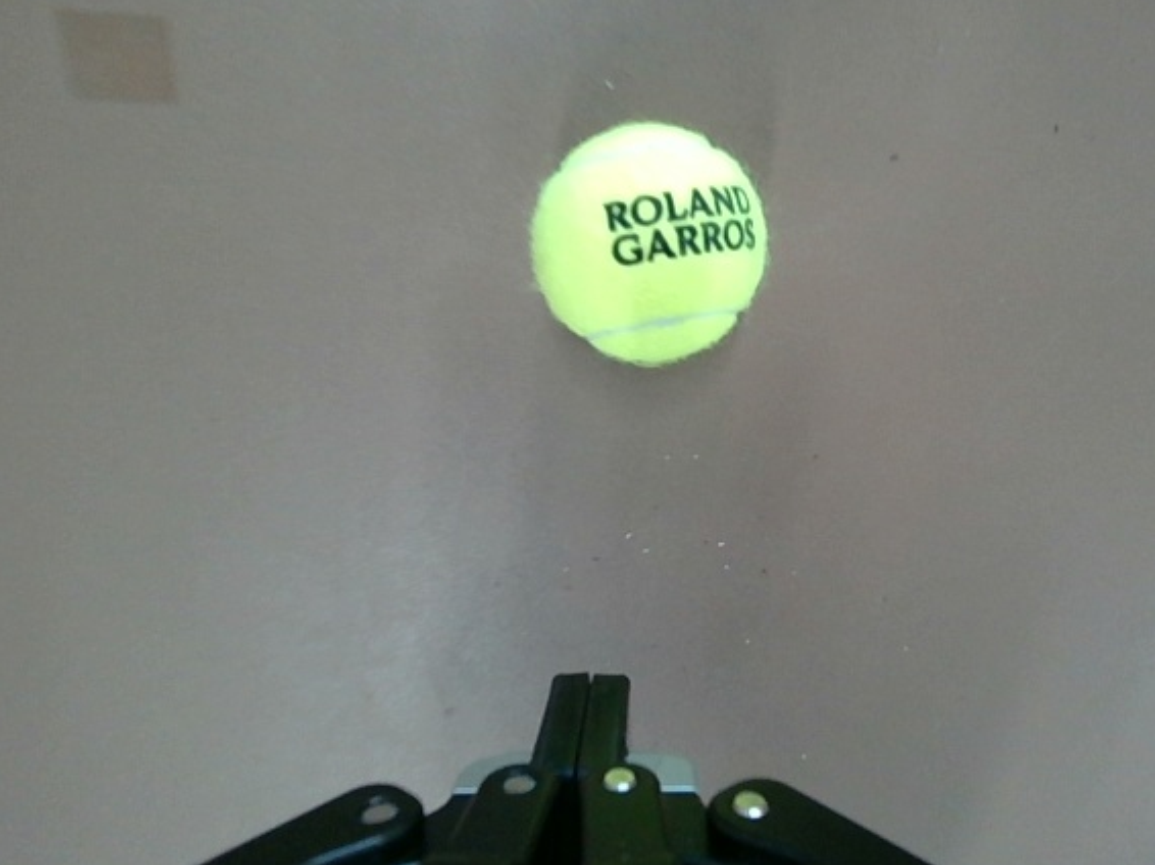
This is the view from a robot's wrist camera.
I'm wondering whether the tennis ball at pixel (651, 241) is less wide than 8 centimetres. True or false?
true
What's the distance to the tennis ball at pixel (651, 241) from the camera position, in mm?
Approximately 204 millimetres.
